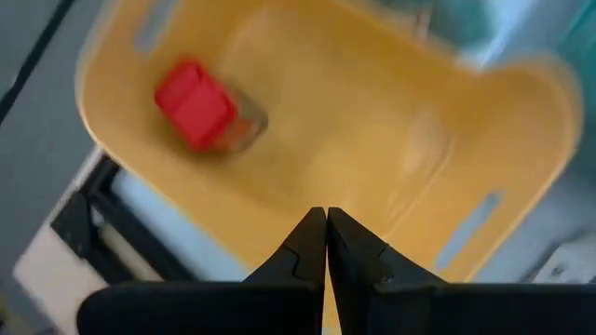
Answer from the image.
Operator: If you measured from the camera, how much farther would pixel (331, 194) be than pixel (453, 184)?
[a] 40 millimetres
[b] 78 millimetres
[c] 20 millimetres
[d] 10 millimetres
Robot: a
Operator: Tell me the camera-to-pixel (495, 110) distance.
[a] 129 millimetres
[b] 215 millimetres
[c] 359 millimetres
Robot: b
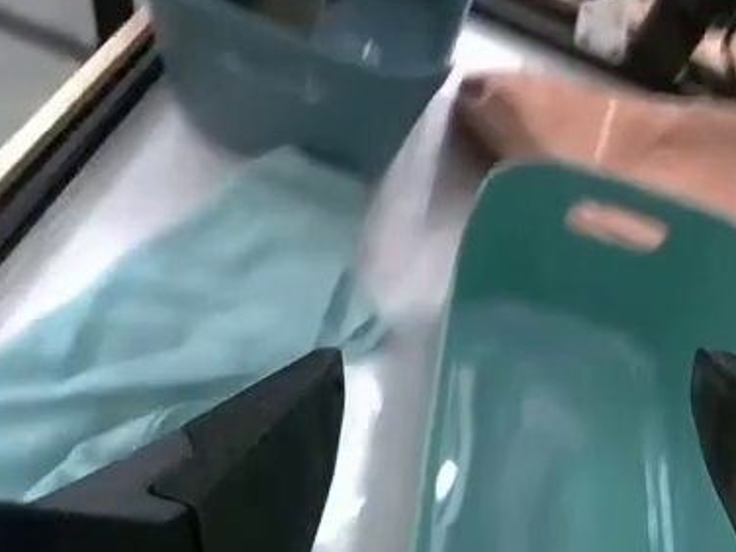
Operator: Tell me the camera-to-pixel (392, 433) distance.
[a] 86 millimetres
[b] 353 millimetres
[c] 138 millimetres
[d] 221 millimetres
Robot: b
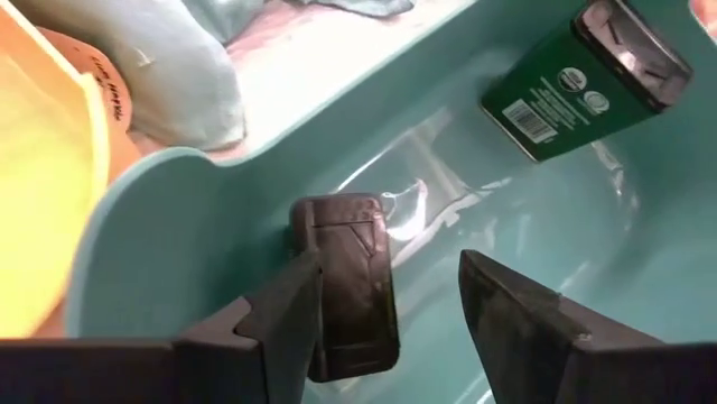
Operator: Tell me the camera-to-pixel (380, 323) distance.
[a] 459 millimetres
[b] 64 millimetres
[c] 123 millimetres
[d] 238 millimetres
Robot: c
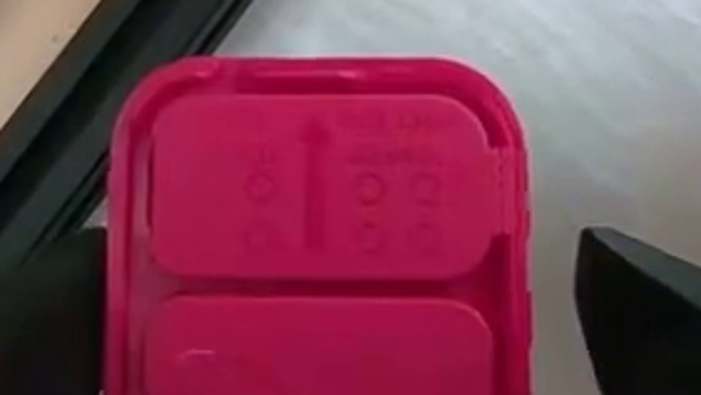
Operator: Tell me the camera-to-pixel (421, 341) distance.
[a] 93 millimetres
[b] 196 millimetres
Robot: a
